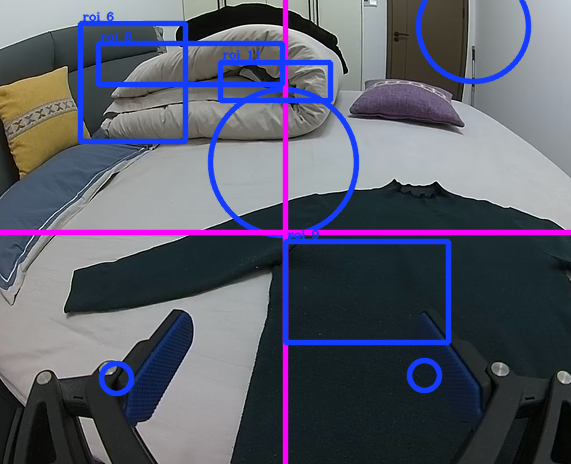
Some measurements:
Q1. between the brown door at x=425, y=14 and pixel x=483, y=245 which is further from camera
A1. the brown door at x=425, y=14

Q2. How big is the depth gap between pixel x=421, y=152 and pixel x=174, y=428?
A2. approx. 44.7 centimetres

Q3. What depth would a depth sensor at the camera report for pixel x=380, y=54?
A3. approx. 224.1 centimetres

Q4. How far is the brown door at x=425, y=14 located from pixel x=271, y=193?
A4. approx. 289.0 centimetres

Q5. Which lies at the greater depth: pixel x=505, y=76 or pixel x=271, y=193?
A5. pixel x=505, y=76

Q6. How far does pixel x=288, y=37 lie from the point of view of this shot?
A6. approx. 60.4 centimetres

